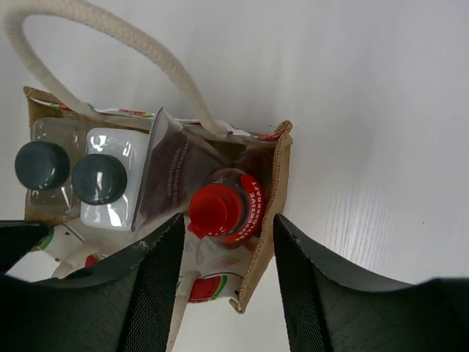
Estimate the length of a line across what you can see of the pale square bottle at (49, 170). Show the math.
Real span ≈ 7.5 cm
Edge pixels: (43, 212), (57, 118)
Span in pixels = sqrt((57 - 43)^2 + (212 - 118)^2) = 95 px
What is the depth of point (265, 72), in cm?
35.0
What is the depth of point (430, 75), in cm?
32.0
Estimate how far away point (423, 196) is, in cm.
32.3
